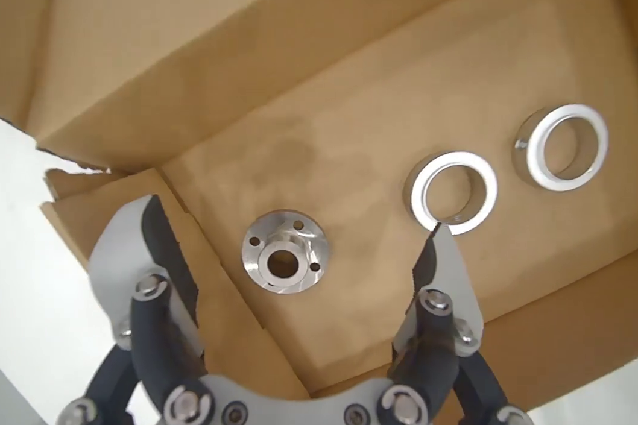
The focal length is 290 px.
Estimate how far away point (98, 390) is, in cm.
7.4
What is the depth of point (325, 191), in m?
0.18
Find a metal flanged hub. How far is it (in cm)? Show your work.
Pixel: (284, 252)
Edges: (242, 251), (328, 251)
Size in the image = 328 - 242 = 86 px
Actual size ≈ 5.4 cm
Depth = focal length * actual size / size in the image = 290 * 5.4 / 86 = 18.2 cm
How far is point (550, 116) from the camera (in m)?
0.15
